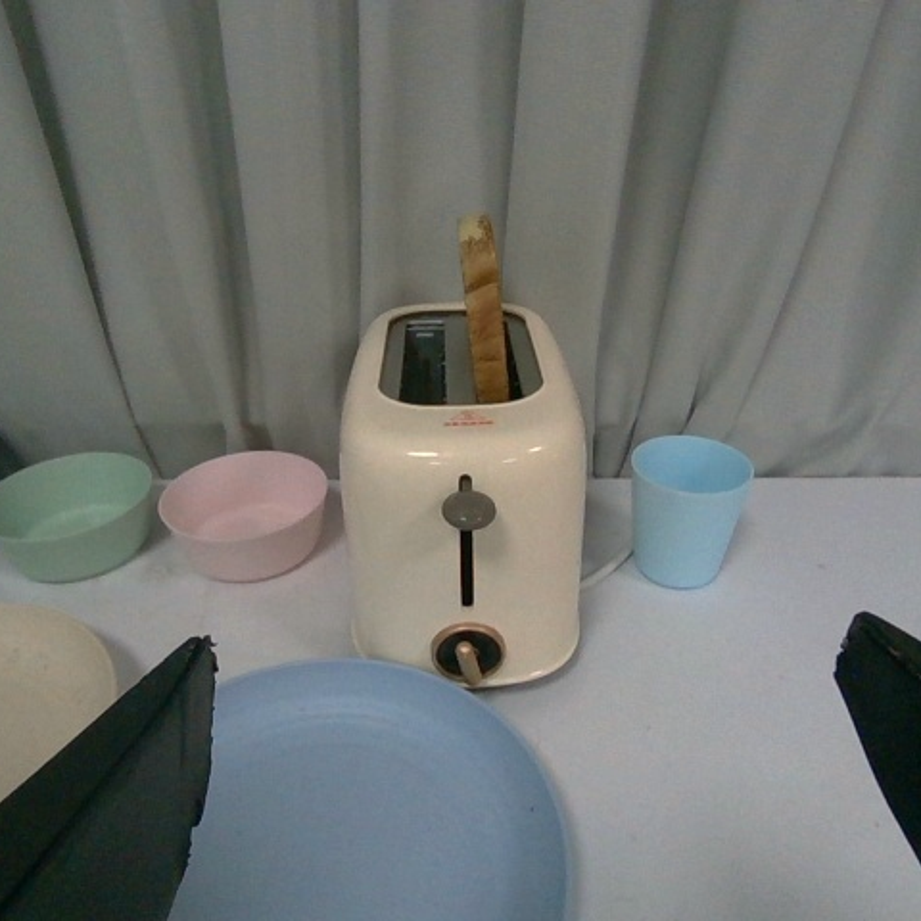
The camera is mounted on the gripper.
Question: Estimate the straight-line distance from the gripper tips to the blue plate near (371, 795). (in inches)
Answer: The gap is 12.1 inches.

Question: Would you say the light blue cup near (670, 519) is left or right of the gripper?
Answer: Should be right.

Question: How much more must the gripper move forward for its fingers to be level with the light blue cup near (670, 519), in inches?
Answer: About 12.8 inches.

